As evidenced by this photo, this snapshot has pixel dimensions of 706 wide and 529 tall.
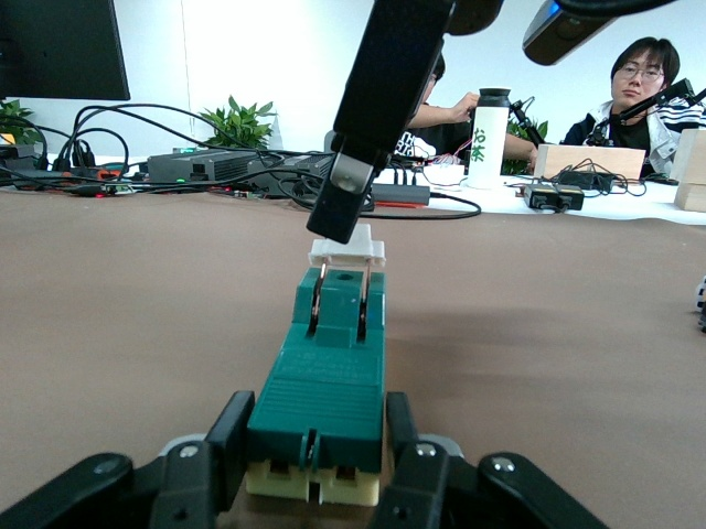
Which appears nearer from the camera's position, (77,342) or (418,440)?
(418,440)

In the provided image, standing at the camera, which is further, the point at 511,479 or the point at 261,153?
the point at 261,153

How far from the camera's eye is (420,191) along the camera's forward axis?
2.234 ft

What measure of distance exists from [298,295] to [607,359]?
7.11 inches

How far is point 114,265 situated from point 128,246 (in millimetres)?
58

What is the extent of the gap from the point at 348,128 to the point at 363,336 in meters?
0.09

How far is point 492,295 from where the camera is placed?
1.079 ft

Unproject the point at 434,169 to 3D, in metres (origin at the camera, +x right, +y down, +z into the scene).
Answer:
(0.197, -0.254, 1.078)

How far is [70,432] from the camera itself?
17.1 cm

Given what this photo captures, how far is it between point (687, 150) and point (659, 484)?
874 mm

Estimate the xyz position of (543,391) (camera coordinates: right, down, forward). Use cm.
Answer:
(9.3, 6.1, 21.1)

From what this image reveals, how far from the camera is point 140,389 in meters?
0.20

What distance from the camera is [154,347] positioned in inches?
9.29

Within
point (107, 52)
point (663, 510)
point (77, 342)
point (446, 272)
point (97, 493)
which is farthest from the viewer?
point (107, 52)

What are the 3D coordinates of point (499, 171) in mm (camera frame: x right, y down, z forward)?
(323, -222, 963)

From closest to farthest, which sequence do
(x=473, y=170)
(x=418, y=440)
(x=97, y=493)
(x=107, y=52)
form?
(x=97, y=493) → (x=418, y=440) → (x=107, y=52) → (x=473, y=170)

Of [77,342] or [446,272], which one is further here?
[446,272]

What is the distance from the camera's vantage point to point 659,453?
0.17 metres

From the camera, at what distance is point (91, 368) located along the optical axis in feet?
0.70

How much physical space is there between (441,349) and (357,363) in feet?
0.30

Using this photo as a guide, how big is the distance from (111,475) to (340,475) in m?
0.07

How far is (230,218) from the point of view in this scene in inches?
21.06

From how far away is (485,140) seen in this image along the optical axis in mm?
929
